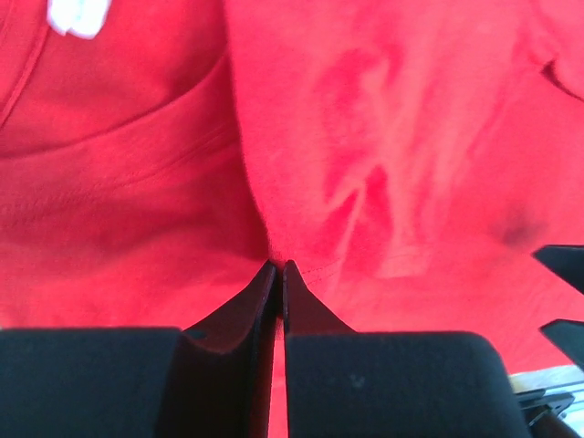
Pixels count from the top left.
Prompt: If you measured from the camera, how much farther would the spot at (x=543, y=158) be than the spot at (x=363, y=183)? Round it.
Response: 2 in

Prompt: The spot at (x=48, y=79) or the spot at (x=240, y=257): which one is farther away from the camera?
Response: the spot at (x=240, y=257)

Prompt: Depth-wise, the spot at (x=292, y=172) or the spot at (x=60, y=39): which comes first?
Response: the spot at (x=60, y=39)

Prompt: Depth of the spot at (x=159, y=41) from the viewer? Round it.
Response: 5 in

